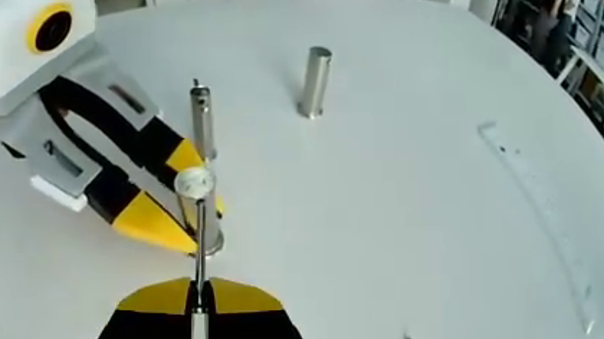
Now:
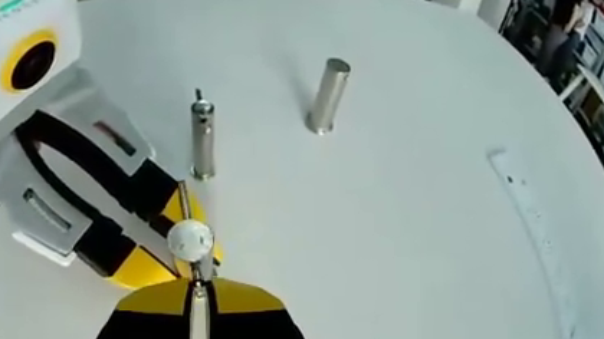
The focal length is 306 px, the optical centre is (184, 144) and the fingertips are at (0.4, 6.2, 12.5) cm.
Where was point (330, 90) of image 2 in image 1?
[316, 76]
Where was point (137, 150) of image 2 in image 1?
[146, 109]
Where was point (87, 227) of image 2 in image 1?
[97, 173]
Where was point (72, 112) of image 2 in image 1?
[88, 77]
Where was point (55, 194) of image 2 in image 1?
[71, 144]
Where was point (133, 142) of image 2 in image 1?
[142, 102]
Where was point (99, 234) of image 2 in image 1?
[108, 180]
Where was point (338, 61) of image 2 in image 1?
[320, 48]
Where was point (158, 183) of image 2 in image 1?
[164, 137]
